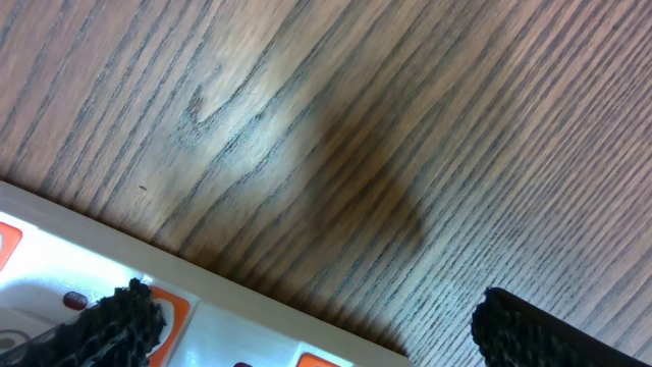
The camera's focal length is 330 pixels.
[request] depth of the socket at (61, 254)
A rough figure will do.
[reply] I'd estimate 10 cm.
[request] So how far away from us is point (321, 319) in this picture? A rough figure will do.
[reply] Depth: 12 cm.
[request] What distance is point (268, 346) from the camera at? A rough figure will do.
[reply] Roughly 10 cm.
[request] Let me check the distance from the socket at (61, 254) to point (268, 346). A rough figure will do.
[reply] Straight line: 7 cm.
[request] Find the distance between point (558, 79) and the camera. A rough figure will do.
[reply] Maybe 11 cm.
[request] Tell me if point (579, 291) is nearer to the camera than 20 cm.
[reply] yes
